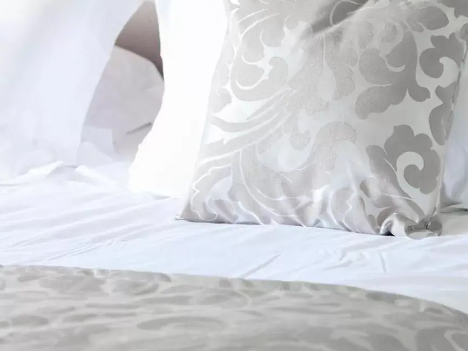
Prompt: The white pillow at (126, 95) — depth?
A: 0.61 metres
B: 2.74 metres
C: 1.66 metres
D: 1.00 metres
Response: B

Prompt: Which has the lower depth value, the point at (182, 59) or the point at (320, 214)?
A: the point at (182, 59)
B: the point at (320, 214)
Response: B

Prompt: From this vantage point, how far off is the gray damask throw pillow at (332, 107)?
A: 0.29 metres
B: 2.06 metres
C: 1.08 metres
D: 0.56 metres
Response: B

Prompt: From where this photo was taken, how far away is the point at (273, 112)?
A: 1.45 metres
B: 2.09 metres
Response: B

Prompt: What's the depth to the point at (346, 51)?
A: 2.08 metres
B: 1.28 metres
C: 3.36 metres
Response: A

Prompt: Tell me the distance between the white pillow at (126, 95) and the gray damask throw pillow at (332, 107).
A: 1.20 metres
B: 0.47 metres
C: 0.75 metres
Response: C

